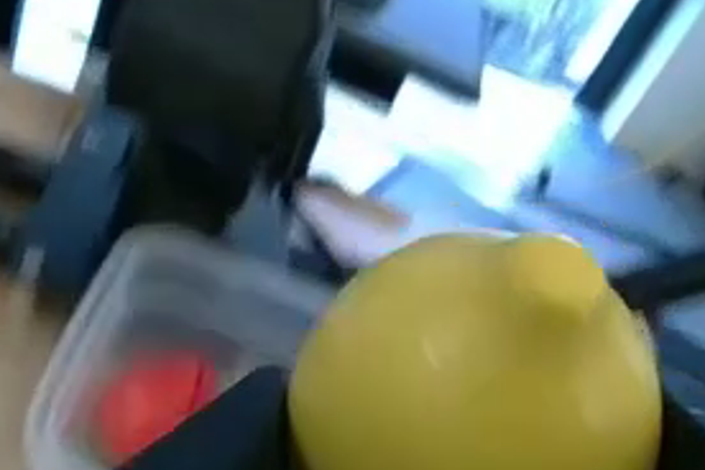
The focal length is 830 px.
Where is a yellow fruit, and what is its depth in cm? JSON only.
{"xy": [476, 389], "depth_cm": 8.5}
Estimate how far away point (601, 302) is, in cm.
8.6
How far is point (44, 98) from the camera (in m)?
0.481
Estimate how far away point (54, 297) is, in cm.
37.1
